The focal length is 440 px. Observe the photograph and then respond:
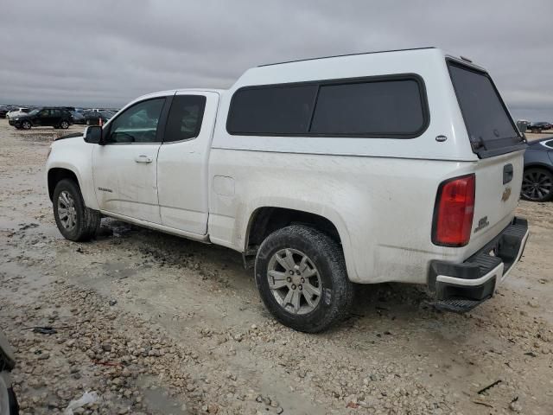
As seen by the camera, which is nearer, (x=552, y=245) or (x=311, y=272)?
(x=311, y=272)

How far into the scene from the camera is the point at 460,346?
3.35 meters

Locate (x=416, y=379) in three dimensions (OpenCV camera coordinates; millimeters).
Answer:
(928, 1147, 2924)

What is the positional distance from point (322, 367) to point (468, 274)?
1.17m

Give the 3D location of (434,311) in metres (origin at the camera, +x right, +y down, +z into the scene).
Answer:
(1.40, 0.93, 3.91)

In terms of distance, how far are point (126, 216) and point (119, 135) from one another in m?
0.91

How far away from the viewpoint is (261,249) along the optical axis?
3543 mm

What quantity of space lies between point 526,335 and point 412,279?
138 centimetres

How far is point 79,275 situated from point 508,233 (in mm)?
4039

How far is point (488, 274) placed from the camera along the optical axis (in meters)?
2.74

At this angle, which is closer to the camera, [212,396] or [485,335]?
[212,396]

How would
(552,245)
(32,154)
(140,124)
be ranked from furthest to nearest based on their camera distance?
(32,154) → (552,245) → (140,124)

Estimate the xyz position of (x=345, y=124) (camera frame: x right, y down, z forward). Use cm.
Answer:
(49, -59, 313)

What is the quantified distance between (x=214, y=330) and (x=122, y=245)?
2551 mm

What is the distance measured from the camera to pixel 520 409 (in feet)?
8.70

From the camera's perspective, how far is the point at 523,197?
9.04m

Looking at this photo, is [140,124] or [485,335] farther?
[140,124]

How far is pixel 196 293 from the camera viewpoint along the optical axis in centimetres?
419

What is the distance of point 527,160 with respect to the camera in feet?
28.3

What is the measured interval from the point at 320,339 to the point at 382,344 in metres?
0.48

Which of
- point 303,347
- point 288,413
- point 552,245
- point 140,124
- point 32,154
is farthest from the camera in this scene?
point 32,154

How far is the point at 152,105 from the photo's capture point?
4645 millimetres

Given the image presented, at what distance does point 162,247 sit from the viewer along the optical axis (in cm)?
545
